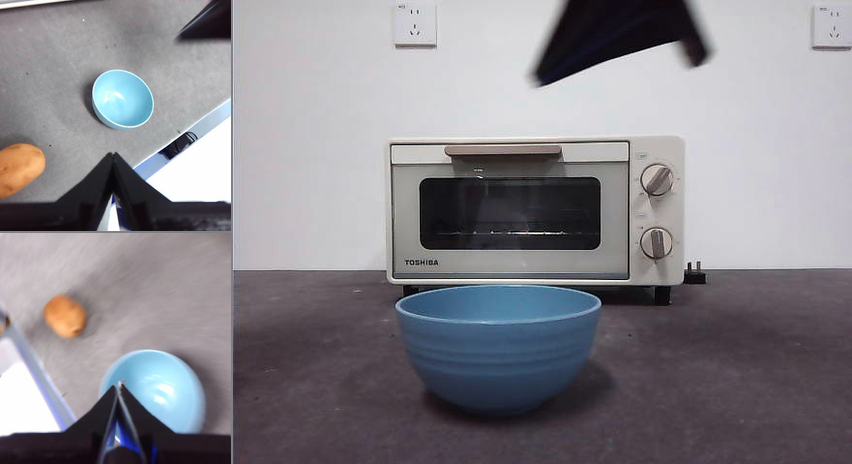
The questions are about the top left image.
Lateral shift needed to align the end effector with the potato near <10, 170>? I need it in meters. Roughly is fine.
left by 0.14

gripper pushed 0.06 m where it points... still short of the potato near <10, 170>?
yes

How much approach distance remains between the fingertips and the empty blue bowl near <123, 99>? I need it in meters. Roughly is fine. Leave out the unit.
0.34

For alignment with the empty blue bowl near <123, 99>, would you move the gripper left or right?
right

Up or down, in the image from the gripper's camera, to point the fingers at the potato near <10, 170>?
down

